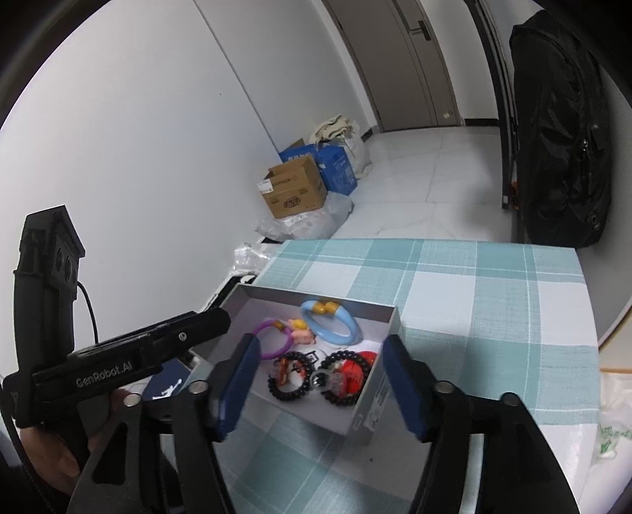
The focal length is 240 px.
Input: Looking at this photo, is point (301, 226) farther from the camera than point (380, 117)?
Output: nope
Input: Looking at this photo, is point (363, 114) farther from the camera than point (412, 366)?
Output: yep
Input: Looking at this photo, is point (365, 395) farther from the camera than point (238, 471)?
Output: nope
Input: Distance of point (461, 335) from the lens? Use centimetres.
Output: 18.9 centimetres
